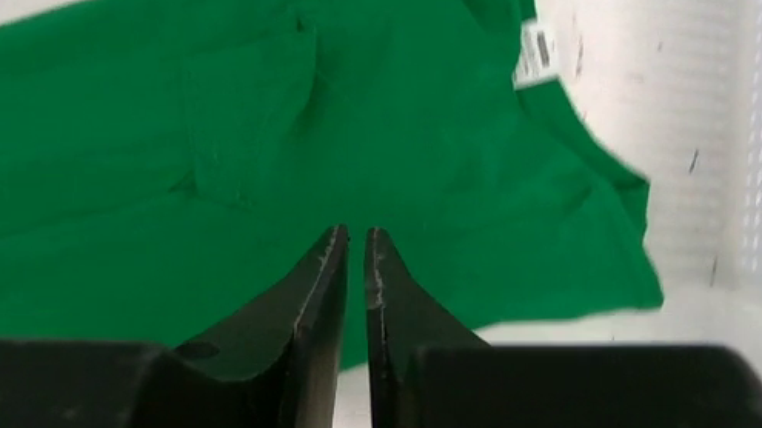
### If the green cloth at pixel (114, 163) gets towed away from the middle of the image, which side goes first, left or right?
Left.

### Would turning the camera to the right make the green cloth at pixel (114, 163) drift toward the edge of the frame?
Yes.

